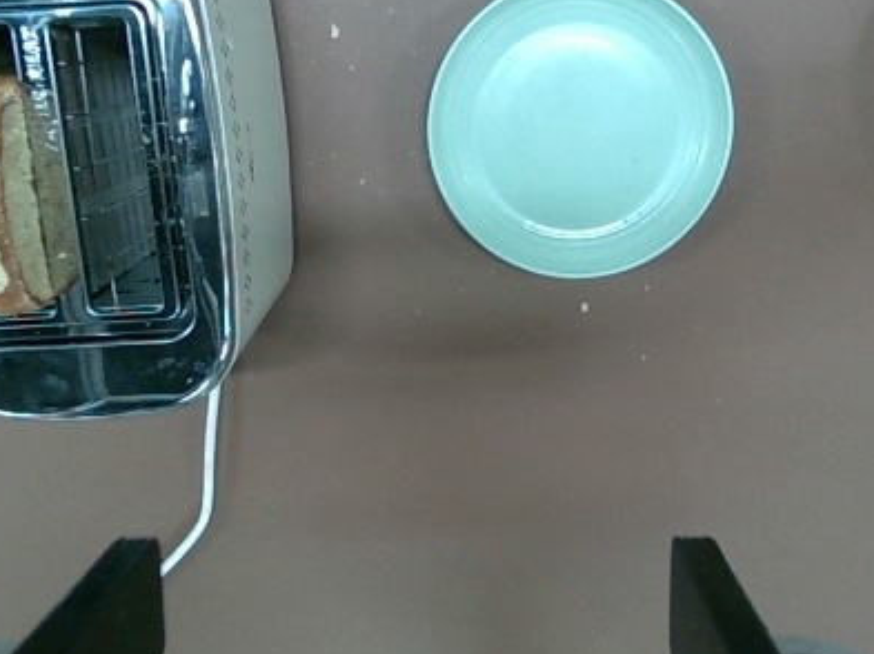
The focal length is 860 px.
fingertip distance (the mint-green plate at column 583, row 107): 44.3cm
tool tip to the toaster at column 127, row 18 along axis: 23.2cm
alignment offset from the gripper axis to the bread slice at column 10, row 165: left 18.7cm; up 7.2cm
jaw alignment to the toaster at column 127, row 18: left 14.5cm; up 13.7cm
the bread slice at column 10, row 165 approach-axis distance ahead of gripper: 20.6cm
